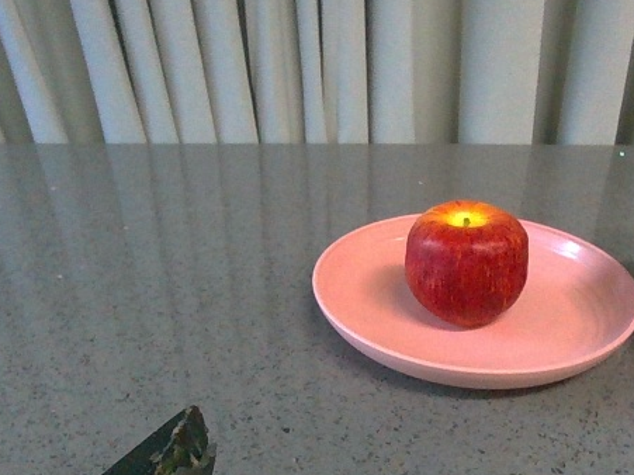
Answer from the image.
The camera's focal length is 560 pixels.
If this photo were printed as a transparency, would the plate @ (x=577, y=309) appear on the left or right when viewed face-up?
right

Is it false that the apple sits right of the photo's centre?
no

